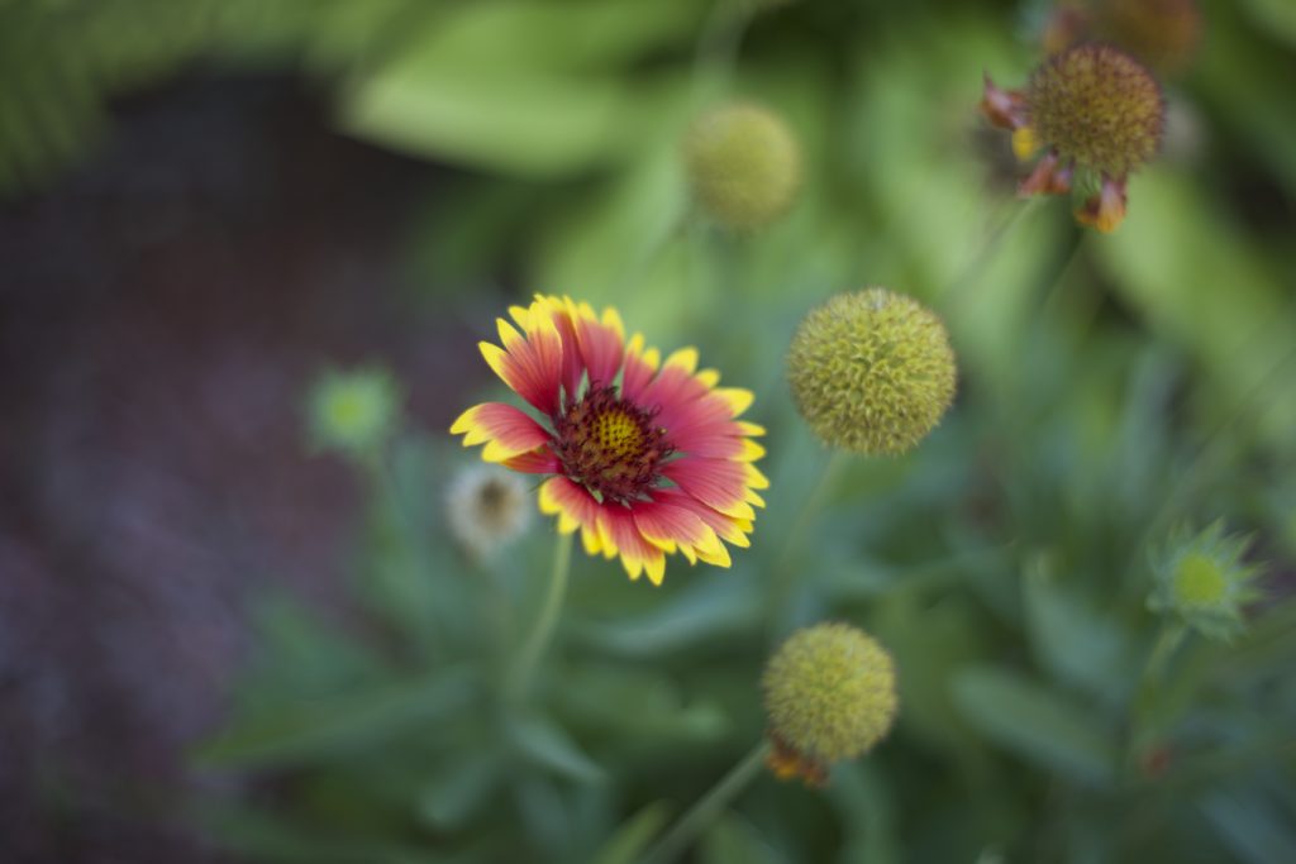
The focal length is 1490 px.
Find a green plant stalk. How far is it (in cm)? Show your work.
Pixel: (797, 538)
Edges: (771, 631), (835, 449)
Apparent size = sqrt((835 - 771)**2 + (631 - 449)**2) = 193 px
Actual size ~ 4.1 cm
Distance from the camera = focal length * actual size / apparent size = 1490 * 4.1 / 193 = 31.7 cm
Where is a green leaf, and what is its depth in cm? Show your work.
Pixel: (337, 721)
Edges: (198, 758), (475, 686)
Apparent size = sqrt((475 - 198)**2 + (758 - 686)**2) = 286 px
Actual size ~ 5.9 cm
Distance from the camera = focal length * actual size / apparent size = 1490 * 5.9 / 286 = 30.7 cm
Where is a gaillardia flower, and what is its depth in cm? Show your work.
Pixel: (622, 437)
Edges: (481, 343), (748, 540)
Apparent size = sqrt((748 - 481)**2 + (540 - 343)**2) = 332 px
Actual size ~ 5.7 cm
Distance from the camera = focal length * actual size / apparent size = 1490 * 5.7 / 332 = 25.6 cm
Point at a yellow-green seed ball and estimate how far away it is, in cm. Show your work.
Pixel: (871, 372)
Edges: (797, 329), (943, 414)
Apparent size = sqrt((943 - 797)**2 + (414 - 329)**2) = 169 px
Actual size ~ 2.9 cm
Distance from the camera = focal length * actual size / apparent size = 1490 * 2.9 / 169 = 25.6 cm
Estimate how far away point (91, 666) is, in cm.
41.9
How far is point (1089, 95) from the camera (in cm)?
26.5
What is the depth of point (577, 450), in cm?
25.6
